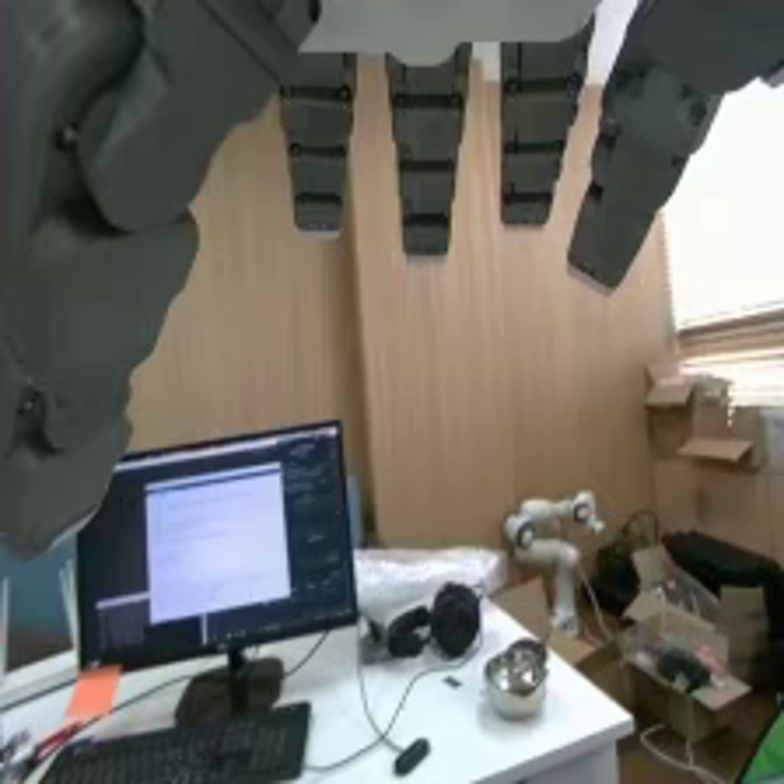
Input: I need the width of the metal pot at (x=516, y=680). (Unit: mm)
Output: about 96 mm
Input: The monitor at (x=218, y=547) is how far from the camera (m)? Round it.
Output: about 0.97 m
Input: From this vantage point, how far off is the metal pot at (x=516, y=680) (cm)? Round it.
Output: about 82 cm
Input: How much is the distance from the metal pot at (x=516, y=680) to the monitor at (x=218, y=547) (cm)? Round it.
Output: about 60 cm
